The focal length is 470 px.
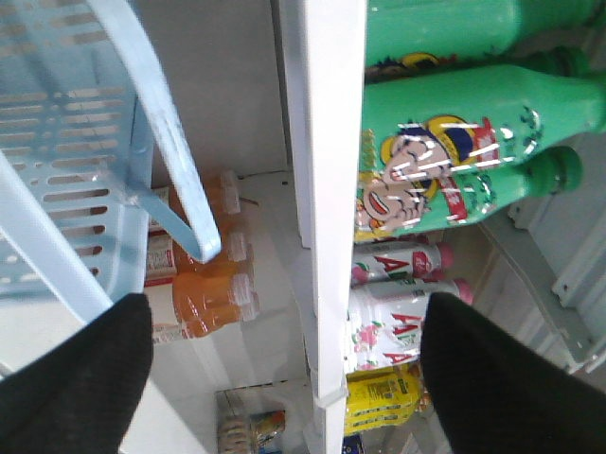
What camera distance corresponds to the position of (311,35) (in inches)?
6.38

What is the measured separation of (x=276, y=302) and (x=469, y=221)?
30.28 inches

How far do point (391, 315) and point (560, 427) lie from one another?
1.589 feet

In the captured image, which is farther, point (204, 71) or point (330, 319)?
point (204, 71)

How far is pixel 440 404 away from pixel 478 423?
0.062 ft

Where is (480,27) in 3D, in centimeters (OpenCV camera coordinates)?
(11.7, -11.1, 29.0)

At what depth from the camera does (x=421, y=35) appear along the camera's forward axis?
294 millimetres

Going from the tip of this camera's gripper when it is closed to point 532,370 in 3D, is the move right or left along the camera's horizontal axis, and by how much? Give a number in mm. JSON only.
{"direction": "right", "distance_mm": 42}

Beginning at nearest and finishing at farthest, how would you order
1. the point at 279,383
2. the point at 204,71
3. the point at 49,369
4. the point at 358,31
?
the point at 49,369 < the point at 358,31 < the point at 204,71 < the point at 279,383

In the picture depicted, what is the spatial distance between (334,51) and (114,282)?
0.684 feet

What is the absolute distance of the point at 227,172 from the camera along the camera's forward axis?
742mm

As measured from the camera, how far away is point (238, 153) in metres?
0.735

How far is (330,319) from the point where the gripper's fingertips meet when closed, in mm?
249

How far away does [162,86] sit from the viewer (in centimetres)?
18.3

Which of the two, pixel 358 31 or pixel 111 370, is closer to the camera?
pixel 111 370

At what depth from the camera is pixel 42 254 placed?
0.219 meters

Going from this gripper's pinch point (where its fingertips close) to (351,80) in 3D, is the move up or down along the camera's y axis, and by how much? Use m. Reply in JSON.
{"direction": "up", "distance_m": 0.080}

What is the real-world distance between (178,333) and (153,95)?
48.7 centimetres

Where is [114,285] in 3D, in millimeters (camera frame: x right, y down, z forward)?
(-111, 48, 298)

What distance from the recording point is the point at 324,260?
11.50 inches

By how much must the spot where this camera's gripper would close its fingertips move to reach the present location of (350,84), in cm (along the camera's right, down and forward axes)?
(2.3, -7.9, 6.5)

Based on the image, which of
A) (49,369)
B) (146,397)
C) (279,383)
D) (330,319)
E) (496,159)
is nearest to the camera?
(49,369)

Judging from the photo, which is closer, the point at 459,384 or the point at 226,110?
the point at 459,384

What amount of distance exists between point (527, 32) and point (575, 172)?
0.374 ft

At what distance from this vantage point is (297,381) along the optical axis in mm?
1396

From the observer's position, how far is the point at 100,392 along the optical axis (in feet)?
0.284

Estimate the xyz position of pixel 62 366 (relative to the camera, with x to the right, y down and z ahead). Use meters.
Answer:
(-0.039, 0.027, 0.082)
